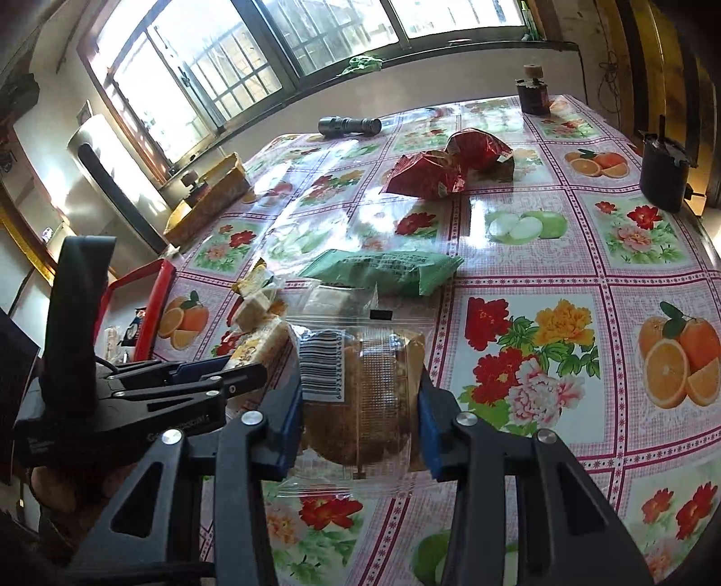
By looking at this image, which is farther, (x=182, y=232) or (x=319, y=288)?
(x=182, y=232)

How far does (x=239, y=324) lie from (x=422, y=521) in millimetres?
208

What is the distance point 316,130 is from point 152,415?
1413mm

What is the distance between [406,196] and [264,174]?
308mm

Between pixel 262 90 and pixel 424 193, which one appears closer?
pixel 424 193

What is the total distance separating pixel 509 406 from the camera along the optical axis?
13.0 centimetres

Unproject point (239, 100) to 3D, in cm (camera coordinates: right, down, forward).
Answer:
(-75.5, -125.6, 132.0)

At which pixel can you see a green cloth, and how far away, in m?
(363,64), 0.884 m

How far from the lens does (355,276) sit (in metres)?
0.219

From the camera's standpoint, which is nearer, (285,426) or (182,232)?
(285,426)

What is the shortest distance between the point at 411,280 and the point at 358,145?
395 millimetres

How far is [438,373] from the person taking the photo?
0.162m

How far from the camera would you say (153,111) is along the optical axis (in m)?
1.302

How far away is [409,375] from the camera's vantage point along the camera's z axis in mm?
101

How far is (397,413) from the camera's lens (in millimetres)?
95

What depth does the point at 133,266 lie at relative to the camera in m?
1.665

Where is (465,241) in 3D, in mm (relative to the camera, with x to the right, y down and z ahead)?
(91, -47, 219)

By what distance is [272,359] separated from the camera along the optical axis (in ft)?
0.676

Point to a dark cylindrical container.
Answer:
(665, 174)
